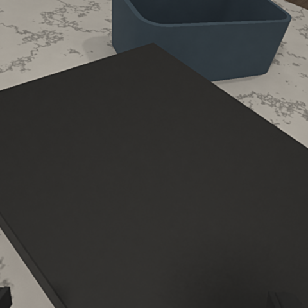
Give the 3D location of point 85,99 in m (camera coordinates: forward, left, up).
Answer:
(0.235, 0.053, 0.042)

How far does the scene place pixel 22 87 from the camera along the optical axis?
0.236 meters

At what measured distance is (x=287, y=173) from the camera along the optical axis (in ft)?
0.677

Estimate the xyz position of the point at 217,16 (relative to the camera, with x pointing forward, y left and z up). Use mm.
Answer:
(515, -113, 245)

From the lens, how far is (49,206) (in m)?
0.170

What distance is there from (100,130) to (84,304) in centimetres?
11.5

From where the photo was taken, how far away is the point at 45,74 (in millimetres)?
390

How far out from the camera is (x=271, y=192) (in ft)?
0.634

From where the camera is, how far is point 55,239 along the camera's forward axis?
15.8 centimetres

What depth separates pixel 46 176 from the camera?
0.184 meters

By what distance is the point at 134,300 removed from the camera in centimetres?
14.2

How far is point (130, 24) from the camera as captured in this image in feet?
1.199

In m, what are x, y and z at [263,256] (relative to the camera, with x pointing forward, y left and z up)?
(0.162, -0.062, -0.058)
